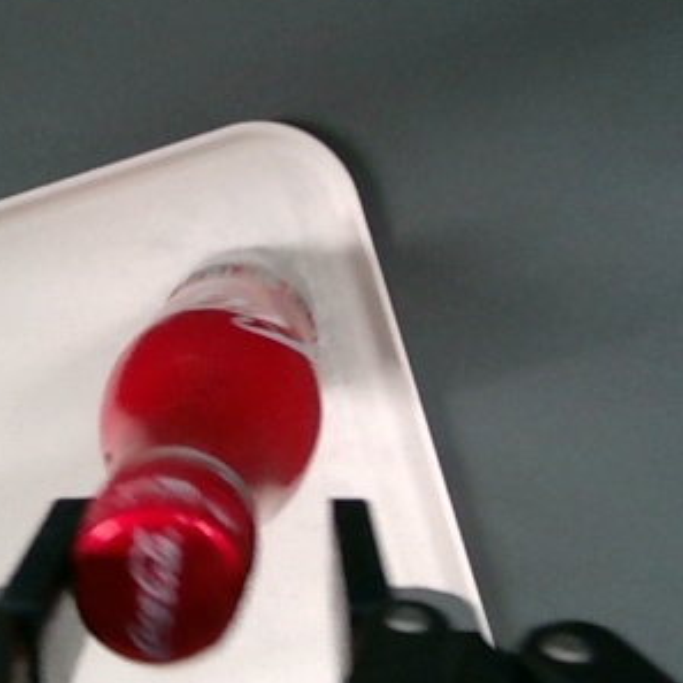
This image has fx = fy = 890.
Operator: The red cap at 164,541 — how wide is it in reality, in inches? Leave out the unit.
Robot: 0.9
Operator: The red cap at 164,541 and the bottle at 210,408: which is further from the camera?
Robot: bottle
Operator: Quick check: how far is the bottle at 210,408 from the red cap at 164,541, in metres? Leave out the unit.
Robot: 0.047
